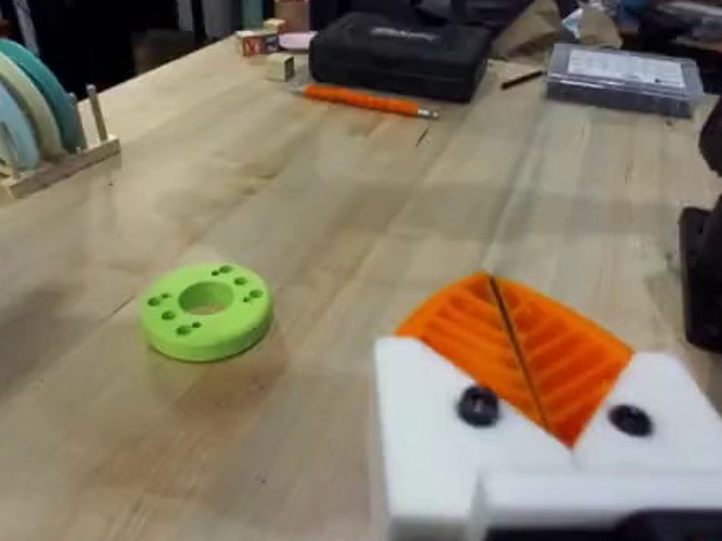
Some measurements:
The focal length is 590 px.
Input: How wide do my fingers need to spread to hold the green disc @ column 209, row 302?
Output: 0.086 metres
